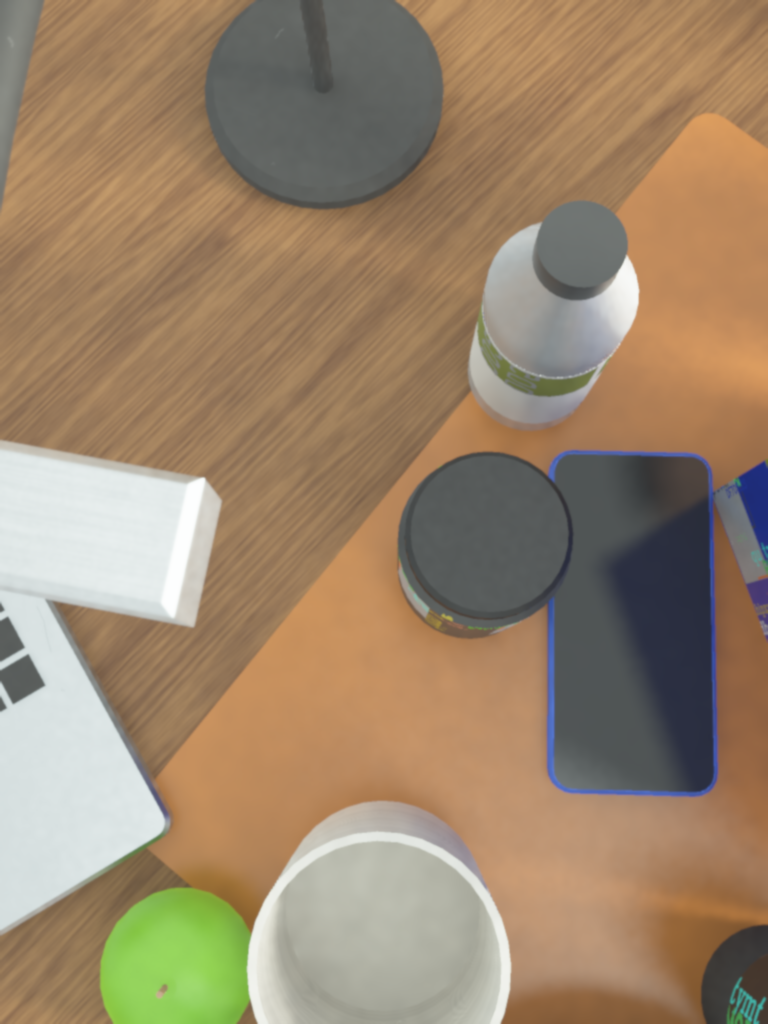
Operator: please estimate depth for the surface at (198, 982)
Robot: 43.3 cm
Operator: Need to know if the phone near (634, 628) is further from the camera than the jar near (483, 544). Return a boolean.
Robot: true
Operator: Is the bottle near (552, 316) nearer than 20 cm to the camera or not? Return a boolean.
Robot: false
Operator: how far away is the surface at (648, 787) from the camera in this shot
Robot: 48.8 cm
